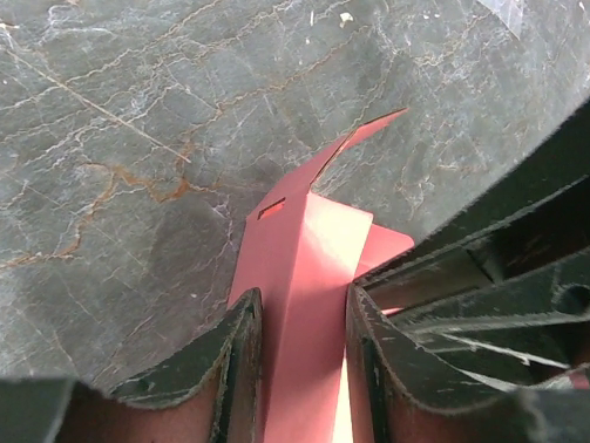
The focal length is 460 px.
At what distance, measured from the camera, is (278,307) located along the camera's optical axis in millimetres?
136

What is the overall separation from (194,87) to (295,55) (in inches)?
2.27

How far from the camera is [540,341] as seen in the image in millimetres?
150

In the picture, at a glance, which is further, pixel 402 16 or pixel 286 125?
pixel 402 16

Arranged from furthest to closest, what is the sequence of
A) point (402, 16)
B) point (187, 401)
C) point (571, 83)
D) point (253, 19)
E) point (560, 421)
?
point (571, 83), point (402, 16), point (253, 19), point (187, 401), point (560, 421)

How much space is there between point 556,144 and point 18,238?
178 mm

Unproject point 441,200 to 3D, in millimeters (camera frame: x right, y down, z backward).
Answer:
(90, -12, -279)

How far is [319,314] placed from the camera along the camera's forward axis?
135 millimetres

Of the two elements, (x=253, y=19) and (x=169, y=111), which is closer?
(x=169, y=111)

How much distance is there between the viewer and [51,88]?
0.174 metres

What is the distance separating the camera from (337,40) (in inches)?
9.68

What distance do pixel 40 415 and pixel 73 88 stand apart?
0.562ft

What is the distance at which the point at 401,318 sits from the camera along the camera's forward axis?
145mm

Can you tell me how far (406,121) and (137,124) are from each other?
152 millimetres

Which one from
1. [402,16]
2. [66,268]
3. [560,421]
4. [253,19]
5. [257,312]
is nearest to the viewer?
[560,421]

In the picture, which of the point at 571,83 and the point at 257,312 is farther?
the point at 571,83

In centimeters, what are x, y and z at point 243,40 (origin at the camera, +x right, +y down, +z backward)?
(-2.4, -8.4, -21.7)

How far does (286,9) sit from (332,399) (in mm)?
185

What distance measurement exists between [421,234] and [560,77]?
8.11 inches

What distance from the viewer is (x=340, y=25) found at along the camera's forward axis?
0.248 m

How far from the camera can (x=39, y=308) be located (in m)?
0.166

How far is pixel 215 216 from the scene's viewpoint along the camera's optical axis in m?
0.203

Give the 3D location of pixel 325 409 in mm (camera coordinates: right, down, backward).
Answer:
(9, 56, -135)
